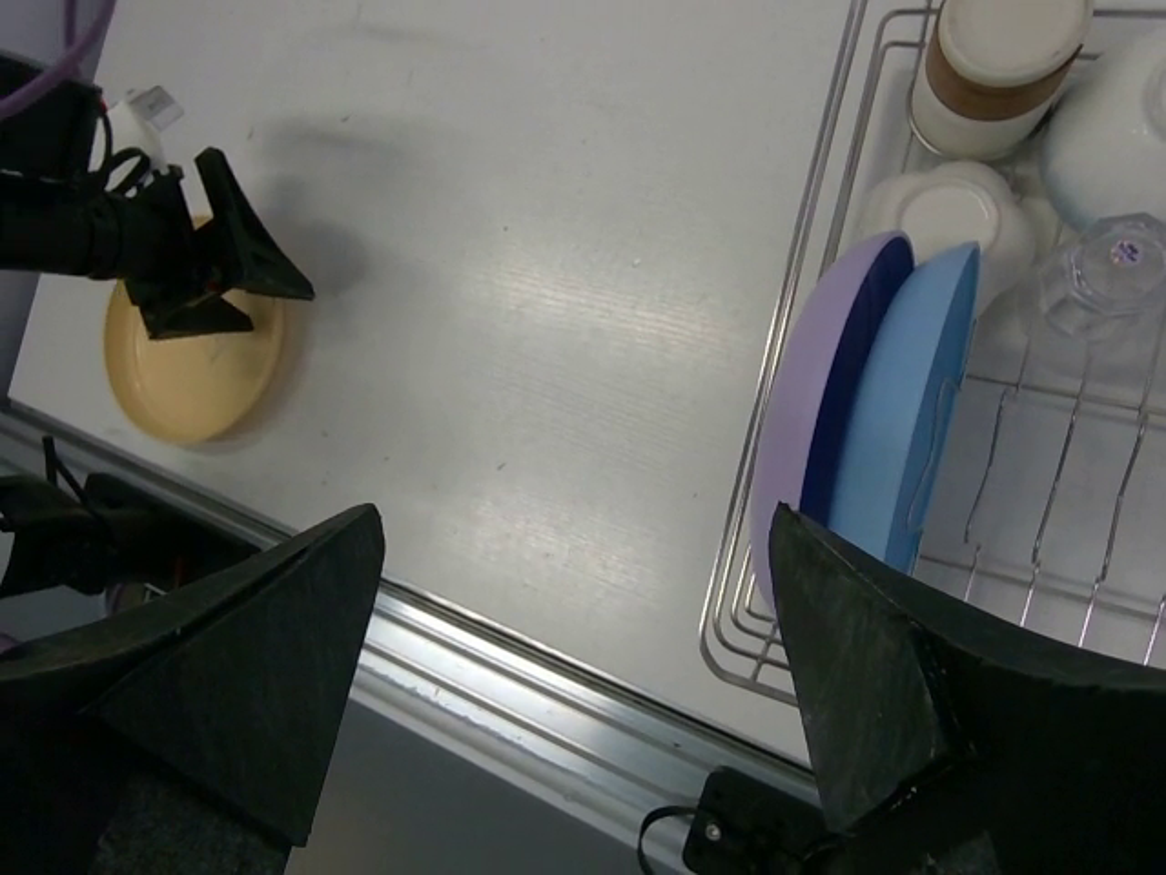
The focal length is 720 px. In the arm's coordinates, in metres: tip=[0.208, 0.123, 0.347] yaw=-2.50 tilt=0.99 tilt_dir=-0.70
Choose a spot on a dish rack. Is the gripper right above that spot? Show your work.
Dish rack: at (1046, 518)
Spot straight below the gripper: (770, 498)
Error right in the image ≈ 0.157 m
Error up in the image ≈ -0.011 m
Image right, in the arm's axes = (cos(yaw), sin(yaw)) = (cos(-2.50), sin(-2.50)) = (-0.801, -0.598)
Image up, in the arm's axes = (-sin(yaw), cos(yaw)) = (0.598, -0.801)
Move = error right × image right + error up × image up = 0.157 × (-0.801, -0.598) + (-0.011) × (0.598, -0.801) = (-0.132, -0.085) m
Goal = tip + move = (0.208, 0.123) + (-0.132, -0.085) = (0.076, 0.038) m
Distance to move = √((-0.132)² + (-0.085)²) = 0.157 m
Lined up (within 0.02 m)? 0.157 ≥ 0.02, so no
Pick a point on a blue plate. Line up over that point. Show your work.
Blue plate: at (900, 418)
Spot straight below the gripper: (770, 498)
Error right in the image ≈ 0.070 m
Error up in the image ≈ 0.032 m
Image right, in the arm's axes = (cos(yaw), sin(yaw)) = (cos(-2.50), sin(-2.50)) = (-0.801, -0.598)
Image up, in the arm's axes = (-sin(yaw), cos(yaw)) = (0.598, -0.801)
Move = error right × image right + error up × image up = 0.070 × (-0.801, -0.598) + 0.032 × (0.598, -0.801) = (-0.037, -0.067) m
Goal = tip + move = (0.208, 0.123) + (-0.037, -0.067) = (0.171, 0.056) m
Distance to move = √((-0.037)² + (-0.067)²) = 0.077 m
Lined up already (within 0.02 m)? 0.077 ≥ 0.02, so no
